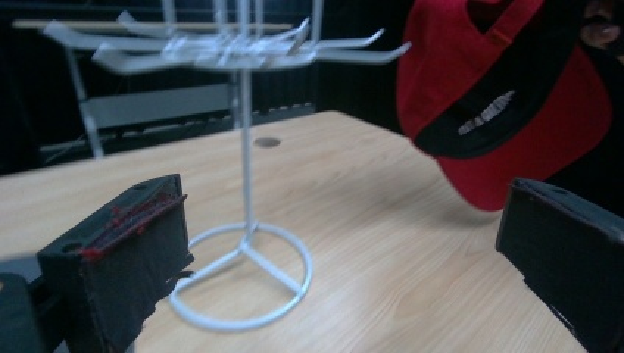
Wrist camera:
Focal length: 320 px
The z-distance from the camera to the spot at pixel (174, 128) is 222.3 centimeters.
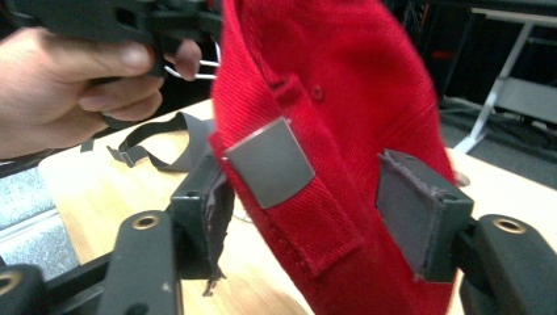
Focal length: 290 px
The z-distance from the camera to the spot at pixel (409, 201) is 8.0 centimeters.
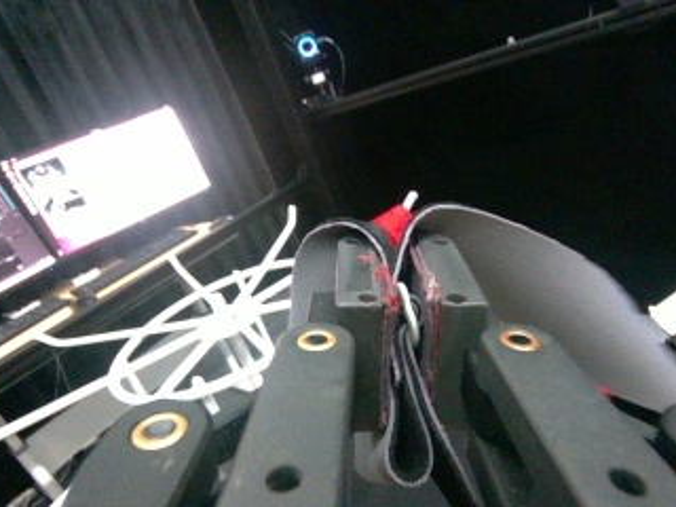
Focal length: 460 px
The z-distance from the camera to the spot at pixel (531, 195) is 130.3 centimeters.
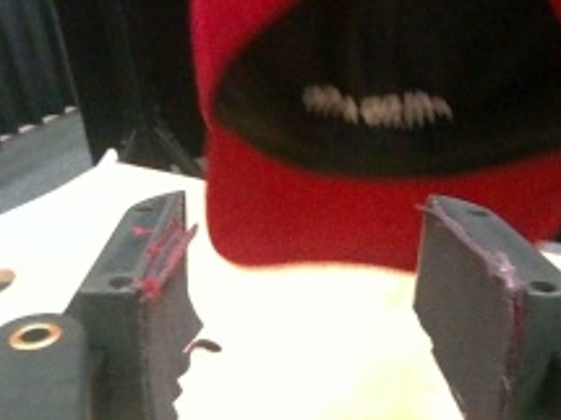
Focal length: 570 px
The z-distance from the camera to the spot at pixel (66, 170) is 218.2 centimeters.
